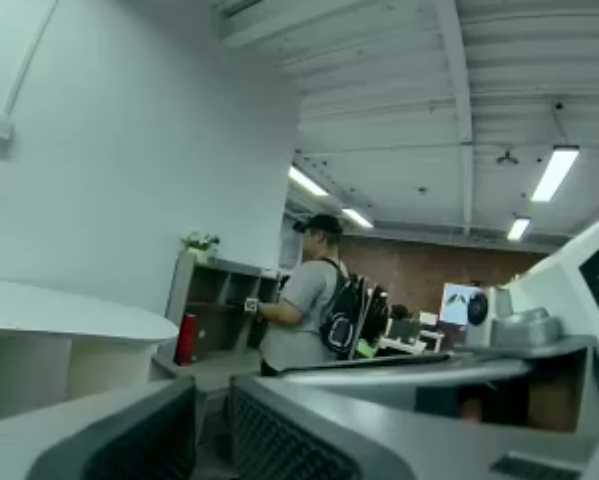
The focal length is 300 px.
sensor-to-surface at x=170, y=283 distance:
1.477 metres
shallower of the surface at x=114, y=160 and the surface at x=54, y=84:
the surface at x=54, y=84
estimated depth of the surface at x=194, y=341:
1.512 metres
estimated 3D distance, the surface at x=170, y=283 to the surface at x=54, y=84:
1.116 metres
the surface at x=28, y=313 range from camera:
0.601 metres
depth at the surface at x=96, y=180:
1.062 metres
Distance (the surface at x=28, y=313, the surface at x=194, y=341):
0.988 metres
